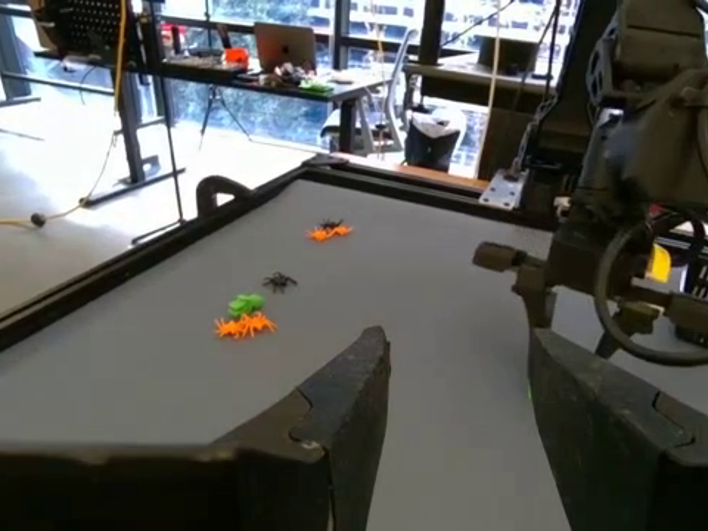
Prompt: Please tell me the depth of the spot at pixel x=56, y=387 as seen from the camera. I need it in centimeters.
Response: 35.6 centimeters.

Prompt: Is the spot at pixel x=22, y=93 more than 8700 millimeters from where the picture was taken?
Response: No.

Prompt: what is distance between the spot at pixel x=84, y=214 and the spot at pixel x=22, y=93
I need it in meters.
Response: 2.039 meters.

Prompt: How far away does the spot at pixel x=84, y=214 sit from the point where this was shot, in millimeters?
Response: 2500 millimeters.

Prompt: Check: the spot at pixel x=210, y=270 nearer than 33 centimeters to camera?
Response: No.

